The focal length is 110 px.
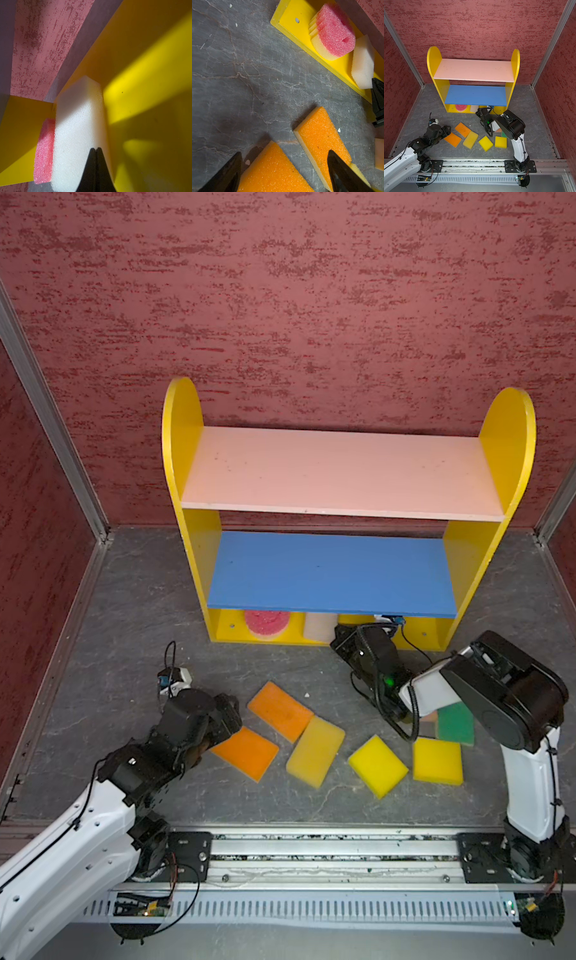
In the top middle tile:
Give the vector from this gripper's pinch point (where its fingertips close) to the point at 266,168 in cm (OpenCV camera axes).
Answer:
(-2.3, 3.1, 3.5)

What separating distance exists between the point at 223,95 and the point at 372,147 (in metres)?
0.371

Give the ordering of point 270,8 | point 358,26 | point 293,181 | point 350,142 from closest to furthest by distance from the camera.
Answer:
point 293,181
point 270,8
point 350,142
point 358,26

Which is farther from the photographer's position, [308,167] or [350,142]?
[350,142]

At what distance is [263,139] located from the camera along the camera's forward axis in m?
0.152

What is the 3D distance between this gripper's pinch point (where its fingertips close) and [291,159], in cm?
8.6

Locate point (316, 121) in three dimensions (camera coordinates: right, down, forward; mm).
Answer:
(47, 40, 182)

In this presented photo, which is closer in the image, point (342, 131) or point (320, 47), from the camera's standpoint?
point (320, 47)

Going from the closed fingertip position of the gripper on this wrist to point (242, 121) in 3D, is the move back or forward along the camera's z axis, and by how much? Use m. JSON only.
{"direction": "forward", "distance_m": 0.047}

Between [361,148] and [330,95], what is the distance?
0.494 ft

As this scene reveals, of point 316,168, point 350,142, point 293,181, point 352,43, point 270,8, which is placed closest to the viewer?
point 293,181

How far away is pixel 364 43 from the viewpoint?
276 millimetres

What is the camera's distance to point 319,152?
174 mm

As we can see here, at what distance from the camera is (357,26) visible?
38.0 centimetres

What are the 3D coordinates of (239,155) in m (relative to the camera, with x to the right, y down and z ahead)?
(-0.040, 0.046, 0.089)

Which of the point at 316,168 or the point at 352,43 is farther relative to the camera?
the point at 352,43

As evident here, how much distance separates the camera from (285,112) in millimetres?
178

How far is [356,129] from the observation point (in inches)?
10.67

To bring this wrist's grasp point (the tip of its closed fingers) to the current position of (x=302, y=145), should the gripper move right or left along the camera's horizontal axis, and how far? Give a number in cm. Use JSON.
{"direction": "right", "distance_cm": 2.7}

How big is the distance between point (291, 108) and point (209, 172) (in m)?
0.128

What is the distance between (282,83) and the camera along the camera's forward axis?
0.604ft

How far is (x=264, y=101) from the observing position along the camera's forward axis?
16.2 cm

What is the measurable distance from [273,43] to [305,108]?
0.122 m

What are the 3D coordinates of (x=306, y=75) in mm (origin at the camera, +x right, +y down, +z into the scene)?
(37, -38, 216)

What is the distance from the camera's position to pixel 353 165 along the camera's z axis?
0.205 meters

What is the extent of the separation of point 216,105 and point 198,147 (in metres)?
0.045

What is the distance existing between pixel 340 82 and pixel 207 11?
0.922 feet
